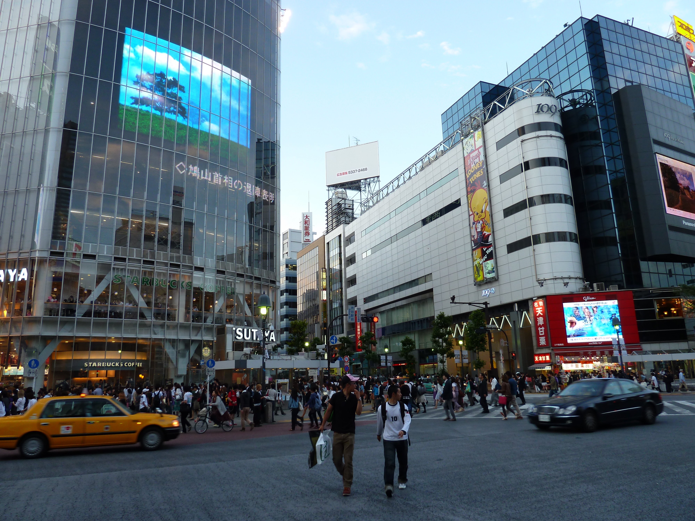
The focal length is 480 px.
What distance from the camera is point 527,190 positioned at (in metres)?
51.9

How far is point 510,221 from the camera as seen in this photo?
53750 millimetres

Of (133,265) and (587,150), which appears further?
(587,150)

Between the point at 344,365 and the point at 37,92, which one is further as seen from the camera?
the point at 37,92

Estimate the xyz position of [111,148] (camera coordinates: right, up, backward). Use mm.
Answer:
(-19121, 9050, -39000)

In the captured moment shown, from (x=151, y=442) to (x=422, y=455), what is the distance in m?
7.92

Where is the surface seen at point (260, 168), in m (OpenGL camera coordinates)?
(-8.80, 9.28, -48.69)

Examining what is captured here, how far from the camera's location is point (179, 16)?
44250 millimetres

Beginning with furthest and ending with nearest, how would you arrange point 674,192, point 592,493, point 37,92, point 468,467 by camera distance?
point 674,192 > point 37,92 > point 468,467 > point 592,493

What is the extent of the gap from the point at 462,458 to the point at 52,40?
4471 centimetres

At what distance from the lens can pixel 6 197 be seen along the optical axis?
3678cm

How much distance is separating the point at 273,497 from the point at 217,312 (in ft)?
122

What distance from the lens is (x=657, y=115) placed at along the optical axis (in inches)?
2210

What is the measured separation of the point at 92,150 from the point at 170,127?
6.90 meters

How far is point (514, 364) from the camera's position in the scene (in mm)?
54438

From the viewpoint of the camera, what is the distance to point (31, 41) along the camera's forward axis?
39625 millimetres

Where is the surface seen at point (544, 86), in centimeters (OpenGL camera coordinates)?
(2635, 2329, -6431)

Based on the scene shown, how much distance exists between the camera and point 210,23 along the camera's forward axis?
46.4 meters

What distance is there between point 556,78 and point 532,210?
23.9 metres

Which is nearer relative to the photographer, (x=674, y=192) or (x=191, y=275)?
(x=191, y=275)

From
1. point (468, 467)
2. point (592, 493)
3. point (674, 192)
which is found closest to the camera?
point (592, 493)

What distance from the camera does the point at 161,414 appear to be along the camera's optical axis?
1470 centimetres

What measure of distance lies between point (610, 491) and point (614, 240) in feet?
170
